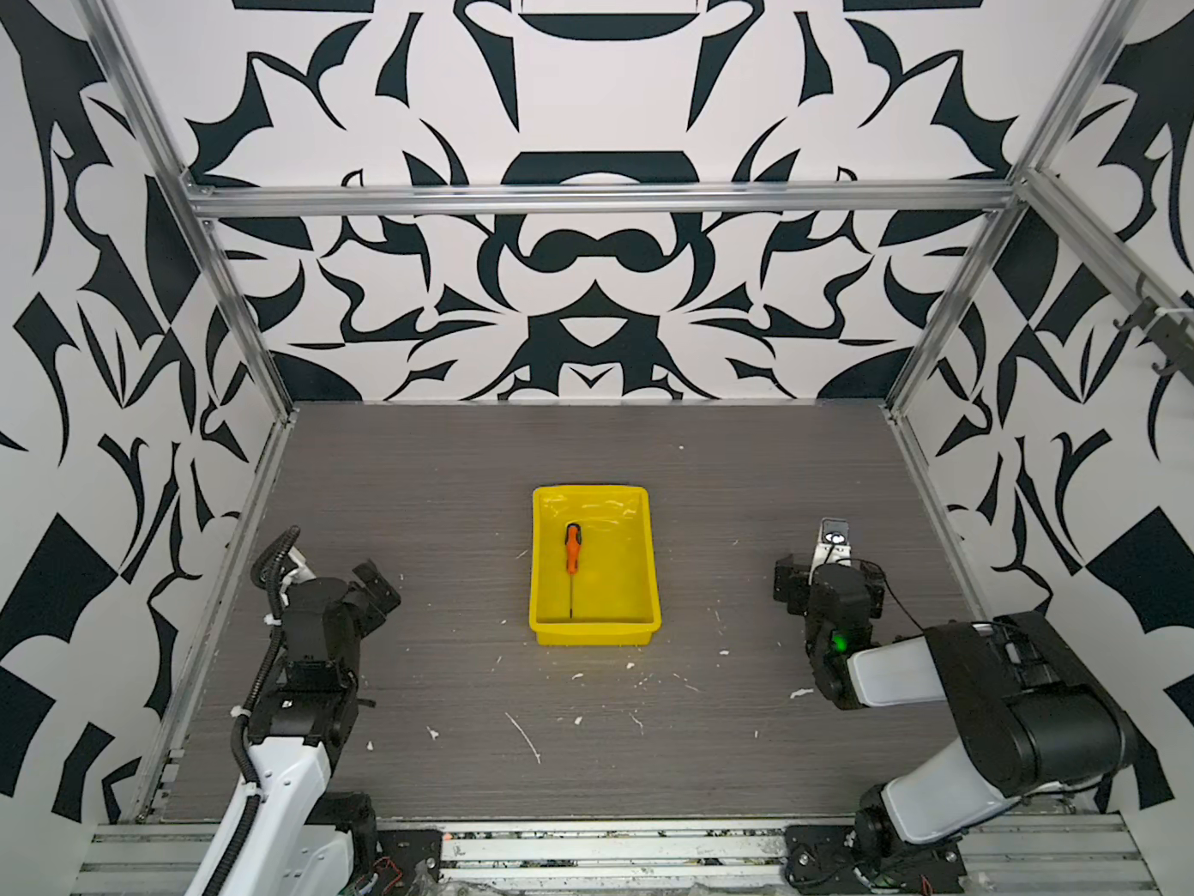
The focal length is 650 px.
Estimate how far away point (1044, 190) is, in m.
0.88
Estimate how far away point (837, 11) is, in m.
0.79
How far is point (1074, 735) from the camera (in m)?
0.46
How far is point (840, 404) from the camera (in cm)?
124.8
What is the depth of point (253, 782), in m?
0.52
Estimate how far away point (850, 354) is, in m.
1.20
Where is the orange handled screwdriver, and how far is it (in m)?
(572, 537), 1.019 m
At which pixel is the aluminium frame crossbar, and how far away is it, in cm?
(195, 198), 93.3 cm
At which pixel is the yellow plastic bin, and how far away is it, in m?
(593, 576), 0.996 m
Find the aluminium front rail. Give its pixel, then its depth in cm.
(1026, 862), 76.9 cm
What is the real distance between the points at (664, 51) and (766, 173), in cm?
22.9
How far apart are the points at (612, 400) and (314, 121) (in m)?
0.67
